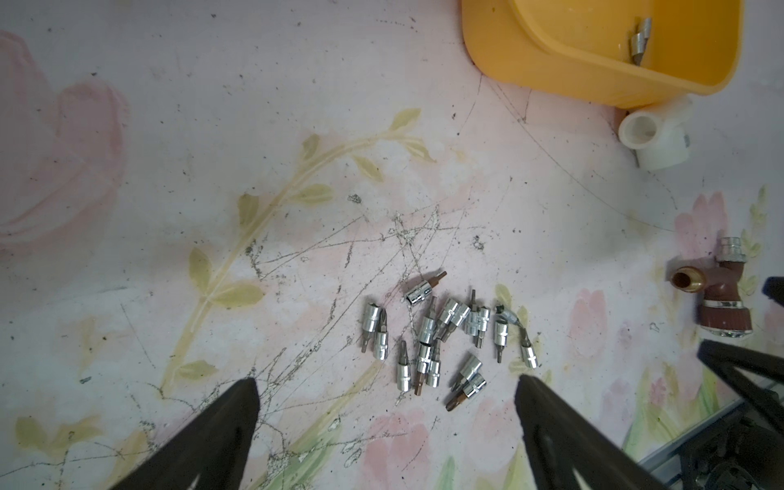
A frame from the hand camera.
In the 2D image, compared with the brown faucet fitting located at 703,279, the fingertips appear lower.
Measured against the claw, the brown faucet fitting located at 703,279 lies right.
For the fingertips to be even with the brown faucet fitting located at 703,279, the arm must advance 179 millimeters.
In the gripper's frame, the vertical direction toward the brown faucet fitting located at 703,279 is down.
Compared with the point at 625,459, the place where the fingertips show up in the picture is higher.
